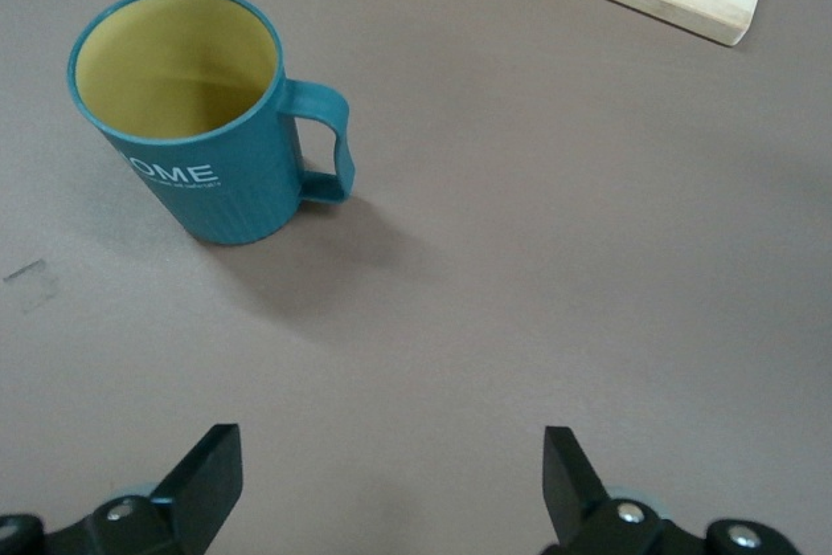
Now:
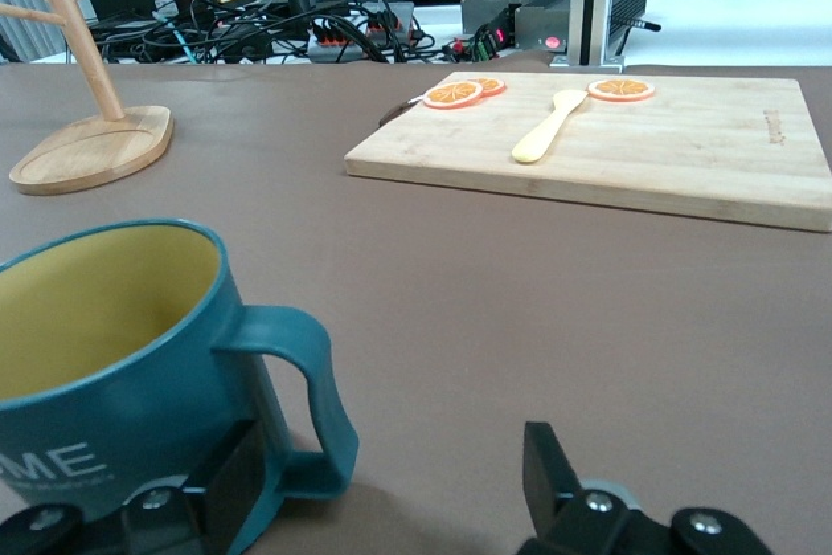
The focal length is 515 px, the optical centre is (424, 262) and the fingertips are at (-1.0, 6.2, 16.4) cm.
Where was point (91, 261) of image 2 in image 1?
[157, 17]
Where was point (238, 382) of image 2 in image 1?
[286, 132]
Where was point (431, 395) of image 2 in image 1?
[403, 140]
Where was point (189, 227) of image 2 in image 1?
[239, 3]
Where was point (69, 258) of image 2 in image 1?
[140, 14]
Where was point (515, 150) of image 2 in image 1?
out of view
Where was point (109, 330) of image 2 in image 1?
[170, 71]
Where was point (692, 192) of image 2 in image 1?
out of view
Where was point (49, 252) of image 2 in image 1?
[127, 8]
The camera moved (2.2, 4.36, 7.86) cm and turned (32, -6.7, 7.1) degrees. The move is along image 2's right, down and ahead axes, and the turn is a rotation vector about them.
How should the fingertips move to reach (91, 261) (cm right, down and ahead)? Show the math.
Match in image 1: (157, 17)
Lens distortion: small
With the camera's turn undone = (157, 17) rotated by (-32, 6.7, -7.1) degrees = (239, 351)
Disparity in x = 239 - 91 = 148 px
Pixels from centre = 239 - 424 = -185 px
Depth = (focal length × move right - pixels from centre × move ahead) / disparity = (515 × 2.2 - (-185) × 7.86) / 148 = (1133 - (-1454.1)) / 148 = 2587.1 / 148 = 17.5 cm
Right of the camera ≈ -11.5 cm
Down from the camera ≈ 0.0 cm
Offset = (right, down, depth) - fingertips = (-11.5, 0.0, 17.5) - (-1.0, 6.2, 16.4) = (-10.5, -6.2, 1.1) cm
Between the fingers? no
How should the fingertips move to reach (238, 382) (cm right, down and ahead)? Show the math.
Match in image 1: (286, 132)
Lens distortion: small
With the camera's turn undone = (286, 132) rotated by (-32, 6.7, -7.1) degrees = (351, 442)
Disparity in x = 351 - 238 = 113 px
Pixels from centre = 351 - 424 = -73 px
Depth = (focal length × move right - pixels from centre × move ahead) / disparity = (515 × 2.2 - (-73) × 7.86) / 113 = (1133 - (-573.78)) / 113 = 1706.78 / 113 = 15.1 cm
Right of the camera = (x - centre x) × depth / focal length = (238 - 424) × 15.1 / 515 = -5.5 cm
Down from the camera = (y - centre y) × depth / focal length = (382 - 262) × 15.1 / 515 = 3.5 cm
Offset = (right, down, depth) - fingertips = (-5.5, 3.5, 15.1) - (-1.0, 6.2, 16.4) = (-4.5, -2.7, -1.3) cm
Between the fingers? no
